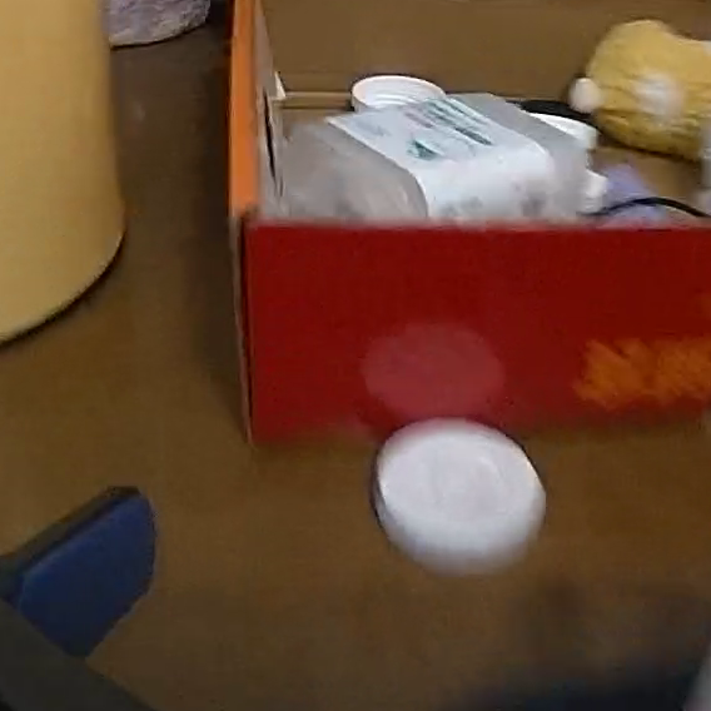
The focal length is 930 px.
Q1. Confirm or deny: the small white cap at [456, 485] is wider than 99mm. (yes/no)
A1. no

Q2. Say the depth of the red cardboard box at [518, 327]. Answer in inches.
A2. approx. 9in

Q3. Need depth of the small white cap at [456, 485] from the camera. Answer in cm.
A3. approx. 22cm

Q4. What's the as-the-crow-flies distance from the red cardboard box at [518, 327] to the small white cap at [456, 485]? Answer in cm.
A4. approx. 4cm

